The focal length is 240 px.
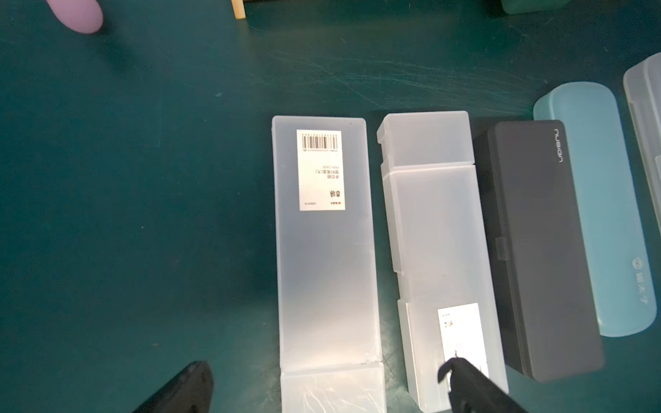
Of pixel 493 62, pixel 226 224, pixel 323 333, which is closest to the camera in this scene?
pixel 323 333

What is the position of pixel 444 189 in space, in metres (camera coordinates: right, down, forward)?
(0.088, -0.012, 0.188)

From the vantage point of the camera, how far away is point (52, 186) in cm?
17.0

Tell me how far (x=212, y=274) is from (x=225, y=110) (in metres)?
0.118

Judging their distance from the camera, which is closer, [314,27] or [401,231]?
[401,231]

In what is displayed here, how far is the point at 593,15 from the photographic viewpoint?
25.7 centimetres

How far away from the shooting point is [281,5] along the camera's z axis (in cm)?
21.1

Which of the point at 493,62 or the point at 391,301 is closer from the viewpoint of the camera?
the point at 391,301

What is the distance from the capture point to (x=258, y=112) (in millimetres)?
197

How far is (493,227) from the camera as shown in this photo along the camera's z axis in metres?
0.202

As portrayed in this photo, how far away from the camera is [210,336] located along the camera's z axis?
0.170 metres

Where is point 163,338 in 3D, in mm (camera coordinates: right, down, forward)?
(-117, 87, 166)

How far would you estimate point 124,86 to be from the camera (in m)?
0.185

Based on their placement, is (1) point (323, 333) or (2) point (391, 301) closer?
(1) point (323, 333)

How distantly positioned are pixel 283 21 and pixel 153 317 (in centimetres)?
23.7

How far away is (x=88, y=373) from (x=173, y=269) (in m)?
0.081

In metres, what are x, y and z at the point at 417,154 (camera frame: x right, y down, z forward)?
(0.067, -0.037, 0.188)

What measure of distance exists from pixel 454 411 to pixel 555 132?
0.228m

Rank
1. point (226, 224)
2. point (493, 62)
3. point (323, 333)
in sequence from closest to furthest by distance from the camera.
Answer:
point (323, 333) → point (226, 224) → point (493, 62)

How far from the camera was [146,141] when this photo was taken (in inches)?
7.16

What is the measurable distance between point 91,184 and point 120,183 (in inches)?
0.72

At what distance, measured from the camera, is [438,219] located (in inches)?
7.27
